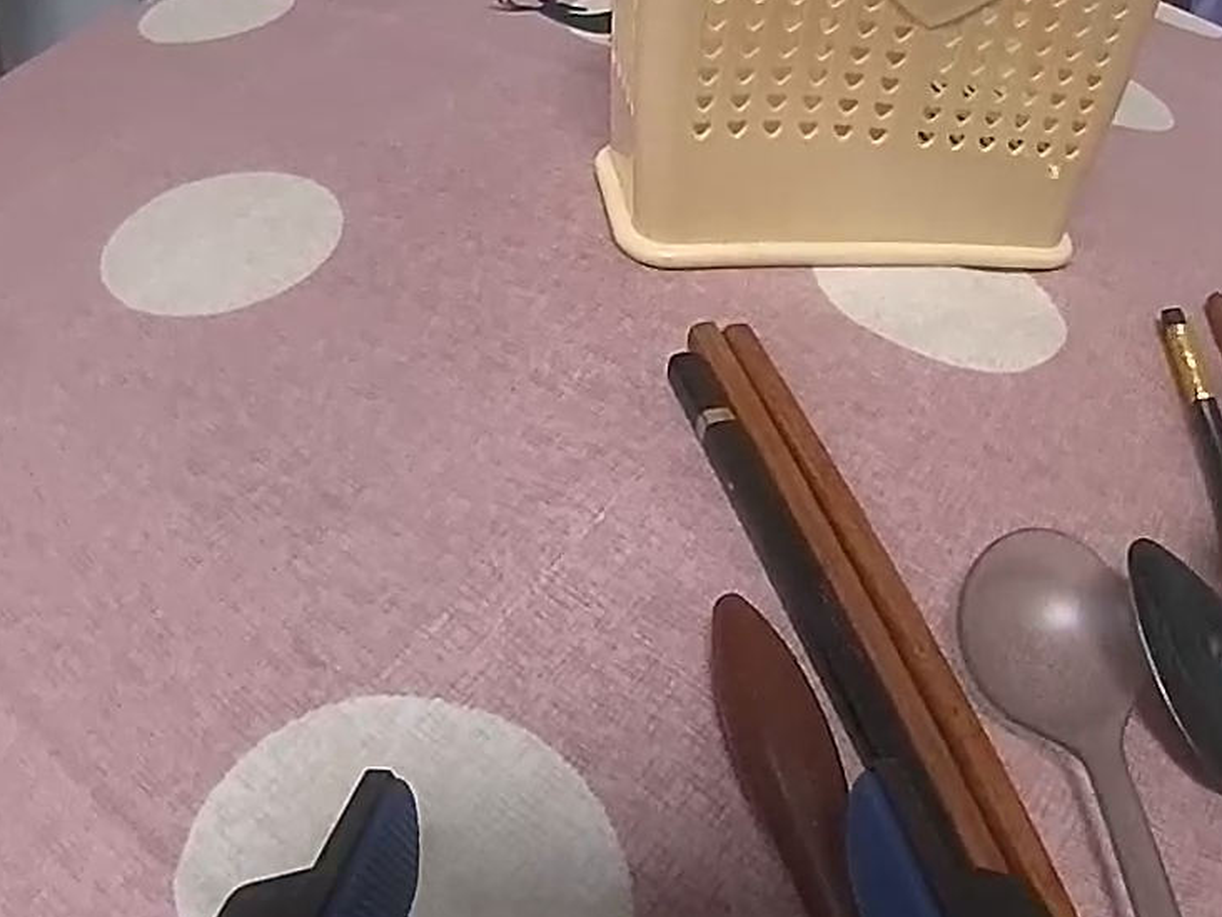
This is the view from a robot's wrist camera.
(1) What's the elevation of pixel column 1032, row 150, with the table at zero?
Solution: 0.036 meters
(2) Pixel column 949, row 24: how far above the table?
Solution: 0.069 meters
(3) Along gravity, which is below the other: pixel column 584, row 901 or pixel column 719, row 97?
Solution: pixel column 584, row 901
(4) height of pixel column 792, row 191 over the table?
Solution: 0.020 meters
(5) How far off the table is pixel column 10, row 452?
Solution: 0.000 meters
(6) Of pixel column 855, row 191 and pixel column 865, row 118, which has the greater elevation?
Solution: pixel column 865, row 118
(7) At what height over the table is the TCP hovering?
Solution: 0.023 meters
